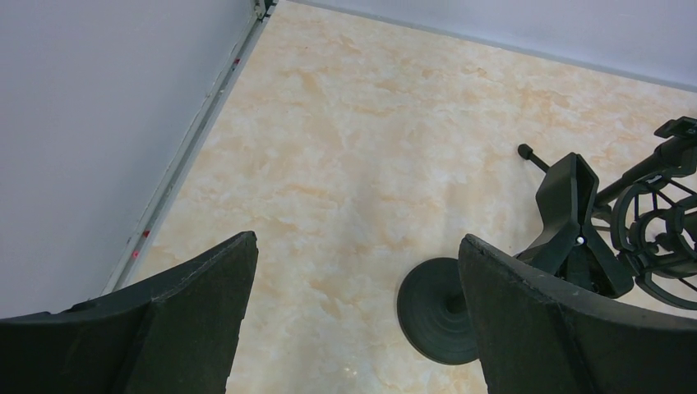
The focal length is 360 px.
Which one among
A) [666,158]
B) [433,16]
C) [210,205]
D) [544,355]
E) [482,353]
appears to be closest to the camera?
[544,355]

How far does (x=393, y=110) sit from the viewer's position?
0.496 metres

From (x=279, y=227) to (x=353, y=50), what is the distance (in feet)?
0.996

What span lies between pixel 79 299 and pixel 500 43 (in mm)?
674

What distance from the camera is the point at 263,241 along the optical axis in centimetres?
40.3

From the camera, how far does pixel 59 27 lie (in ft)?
0.939

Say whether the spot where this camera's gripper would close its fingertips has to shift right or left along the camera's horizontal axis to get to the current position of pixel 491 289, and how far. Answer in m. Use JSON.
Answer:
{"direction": "right", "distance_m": 0.043}

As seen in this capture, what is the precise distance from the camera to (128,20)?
13.94 inches

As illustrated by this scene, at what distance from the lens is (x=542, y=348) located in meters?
0.081

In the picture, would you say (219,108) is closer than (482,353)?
No

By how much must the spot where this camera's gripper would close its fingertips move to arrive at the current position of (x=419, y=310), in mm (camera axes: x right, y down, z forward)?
(68, 98, 217)

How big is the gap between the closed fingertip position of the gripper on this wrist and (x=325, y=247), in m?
0.261

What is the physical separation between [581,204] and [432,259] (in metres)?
0.222

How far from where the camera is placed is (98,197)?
369 mm

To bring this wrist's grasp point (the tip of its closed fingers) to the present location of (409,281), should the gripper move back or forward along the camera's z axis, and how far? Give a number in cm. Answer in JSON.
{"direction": "forward", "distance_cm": 23.3}

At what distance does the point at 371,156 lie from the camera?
0.461 m

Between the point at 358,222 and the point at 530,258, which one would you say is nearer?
the point at 530,258

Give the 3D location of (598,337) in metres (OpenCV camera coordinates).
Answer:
(0.043, 0.025, 0.062)

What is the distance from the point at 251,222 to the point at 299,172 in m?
0.085

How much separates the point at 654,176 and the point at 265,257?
0.357m

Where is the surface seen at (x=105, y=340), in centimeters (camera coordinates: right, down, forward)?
(-4.3, 2.5, 6.1)

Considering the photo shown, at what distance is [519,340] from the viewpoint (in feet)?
0.303

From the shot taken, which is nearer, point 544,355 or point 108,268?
point 544,355

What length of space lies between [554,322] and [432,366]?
0.319 meters

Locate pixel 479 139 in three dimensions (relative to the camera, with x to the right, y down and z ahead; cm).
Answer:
(17.1, -7.9, 48.4)

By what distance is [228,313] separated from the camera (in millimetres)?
118

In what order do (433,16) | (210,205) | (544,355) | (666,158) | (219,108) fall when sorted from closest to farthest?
(544,355)
(666,158)
(210,205)
(219,108)
(433,16)
